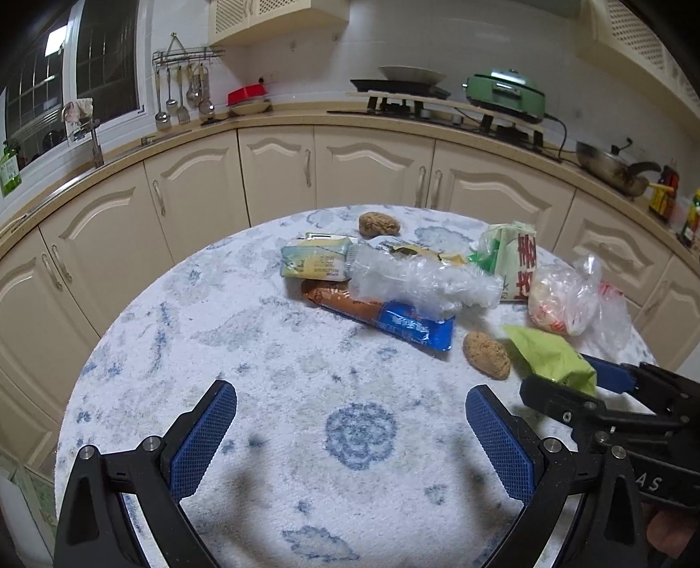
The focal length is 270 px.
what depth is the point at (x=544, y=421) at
The point at (x=544, y=421) sits about 154 mm away.
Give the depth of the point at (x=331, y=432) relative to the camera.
It's 164 mm away.
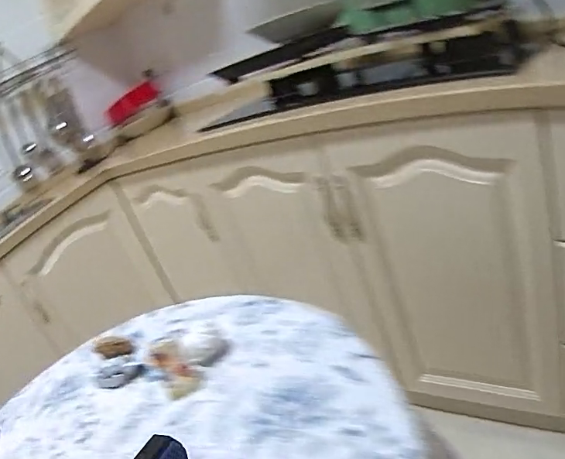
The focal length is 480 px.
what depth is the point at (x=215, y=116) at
The point at (x=215, y=116) sits about 1339 mm away.
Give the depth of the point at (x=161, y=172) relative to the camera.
It's 1211 mm away.
